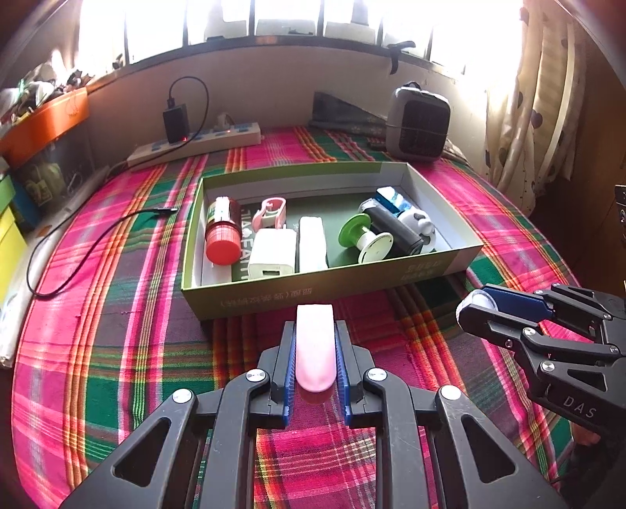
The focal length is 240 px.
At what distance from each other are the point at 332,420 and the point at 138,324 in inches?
5.98

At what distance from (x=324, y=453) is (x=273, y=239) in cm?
14.9

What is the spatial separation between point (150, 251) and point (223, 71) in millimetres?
399

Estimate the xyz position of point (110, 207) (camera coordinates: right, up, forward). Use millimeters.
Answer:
(-287, 83, 245)

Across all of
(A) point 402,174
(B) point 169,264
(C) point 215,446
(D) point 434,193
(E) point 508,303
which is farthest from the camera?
(A) point 402,174

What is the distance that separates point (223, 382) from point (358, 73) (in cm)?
57.6

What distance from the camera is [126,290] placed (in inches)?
6.39

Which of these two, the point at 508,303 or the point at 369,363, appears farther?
the point at 508,303

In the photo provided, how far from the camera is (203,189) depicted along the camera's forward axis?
0.722 ft

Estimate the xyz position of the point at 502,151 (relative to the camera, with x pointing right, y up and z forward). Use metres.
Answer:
(0.470, 0.284, 0.406)

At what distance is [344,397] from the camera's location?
7.2cm

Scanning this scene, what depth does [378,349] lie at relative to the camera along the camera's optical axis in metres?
0.148

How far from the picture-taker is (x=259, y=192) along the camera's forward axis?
0.245m

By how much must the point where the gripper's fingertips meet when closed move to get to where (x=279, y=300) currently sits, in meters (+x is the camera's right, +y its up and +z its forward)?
(-0.021, 0.013, 0.023)

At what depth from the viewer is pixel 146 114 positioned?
1.120 ft

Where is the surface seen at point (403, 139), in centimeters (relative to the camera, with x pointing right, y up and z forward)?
(15.1, 21.0, 33.9)

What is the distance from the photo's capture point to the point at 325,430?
11.2 cm

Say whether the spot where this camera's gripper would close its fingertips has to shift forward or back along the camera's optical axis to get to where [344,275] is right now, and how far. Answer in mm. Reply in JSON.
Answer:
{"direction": "forward", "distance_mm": 20}

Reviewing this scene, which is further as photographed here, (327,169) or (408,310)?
(327,169)

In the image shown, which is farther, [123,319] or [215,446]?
[123,319]

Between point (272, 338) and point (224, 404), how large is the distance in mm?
86

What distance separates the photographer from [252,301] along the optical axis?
14.7 centimetres

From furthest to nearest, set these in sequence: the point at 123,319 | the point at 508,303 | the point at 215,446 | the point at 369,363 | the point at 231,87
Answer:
1. the point at 231,87
2. the point at 123,319
3. the point at 508,303
4. the point at 369,363
5. the point at 215,446

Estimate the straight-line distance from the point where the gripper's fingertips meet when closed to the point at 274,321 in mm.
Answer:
36

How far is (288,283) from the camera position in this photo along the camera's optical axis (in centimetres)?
14.3

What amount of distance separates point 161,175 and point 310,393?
36.8 centimetres

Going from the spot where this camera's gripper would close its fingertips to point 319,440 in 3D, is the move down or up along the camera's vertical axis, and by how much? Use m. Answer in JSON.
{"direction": "down", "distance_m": 0.061}
